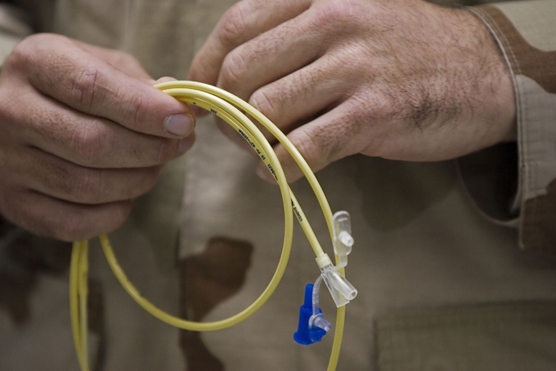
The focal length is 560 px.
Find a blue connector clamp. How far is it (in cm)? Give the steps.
Position in the image: (304, 320)
Endpoints: (308, 283), (308, 344)
Size in pixels = 344 − 283 = 61 px
Actual size ≈ 3.1 cm
Distance = focal length × actual size ÷ size in pixels = 560 × 3.1 ÷ 61 = 28.5 cm
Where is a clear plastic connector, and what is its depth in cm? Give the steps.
Position in the image: (342, 236)
Endpoints: (341, 211), (343, 266)
Size in pixels = √((343 − 341)² + (266 − 211)²) = 55 px
Actual size ≈ 2.5 cm
Distance = focal length × actual size ÷ size in pixels = 560 × 2.5 ÷ 55 = 25.5 cm
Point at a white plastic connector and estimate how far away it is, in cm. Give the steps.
Position in the image: (336, 281)
Endpoints: (320, 256), (348, 302)
Size in pixels = √((348 − 320)² + (302 − 256)²) = 54 px
Actual size ≈ 2.5 cm
Distance = focal length × actual size ÷ size in pixels = 560 × 2.5 ÷ 54 = 25.9 cm
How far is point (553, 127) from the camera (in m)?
0.33
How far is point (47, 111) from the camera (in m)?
0.32
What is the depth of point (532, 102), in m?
0.33
